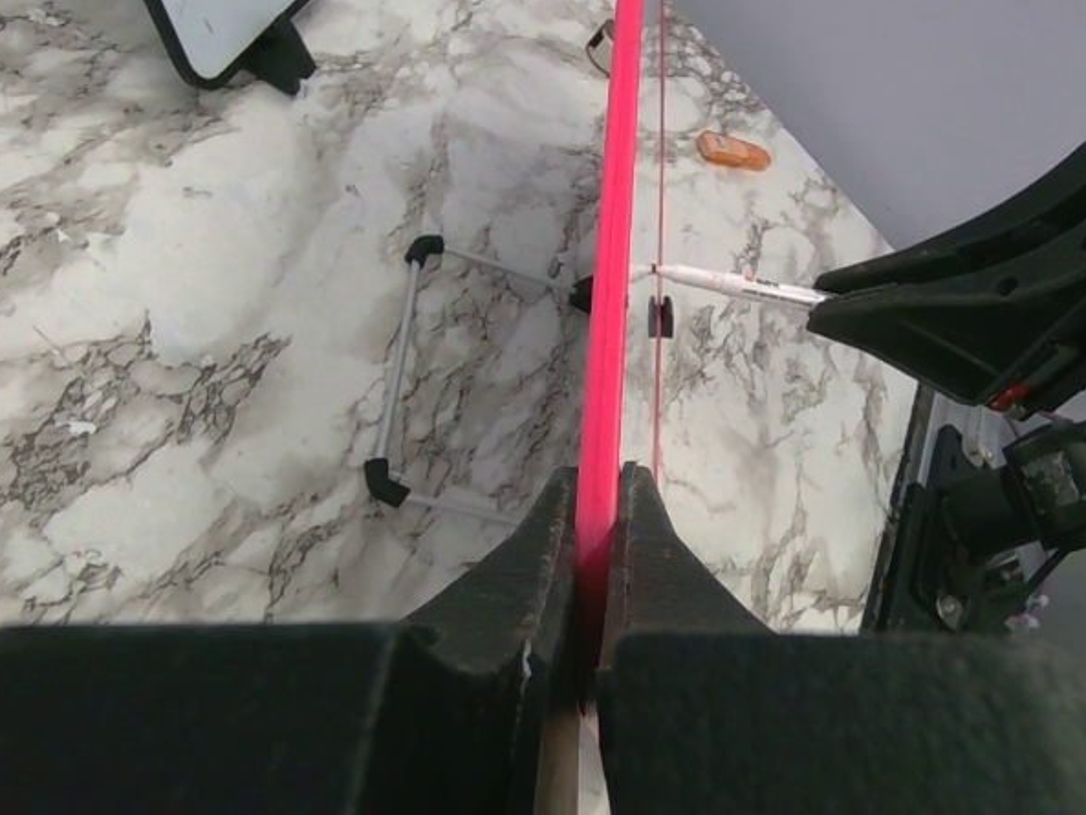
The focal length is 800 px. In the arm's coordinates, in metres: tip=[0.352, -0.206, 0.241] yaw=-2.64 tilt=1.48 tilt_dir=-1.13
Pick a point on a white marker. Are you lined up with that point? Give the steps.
White marker: at (803, 303)
Spot straight below the gripper: (283, 704)
Gap right in the image ≈ 0.140 m
Gap up in the image ≈ 0.153 m
Image right, in the arm's axes = (cos(yaw), sin(yaw)) = (cos(-2.64), sin(-2.64)) = (-0.877, -0.481)
Image up, in the arm's axes = (-sin(yaw), cos(yaw)) = (0.481, -0.877)
Move = gap right × image right + gap up × image up = 0.140 × (-0.877, -0.481) + 0.153 × (0.481, -0.877) = (-0.049, -0.202) m
New position = tip + move = (0.352, -0.206) + (-0.049, -0.202) = (0.303, -0.408) m
Distance to move = √((-0.049)² + (-0.202)²) = 0.208 m
Lined up (within 0.02 m)? 0.208 ≥ 0.02, so no
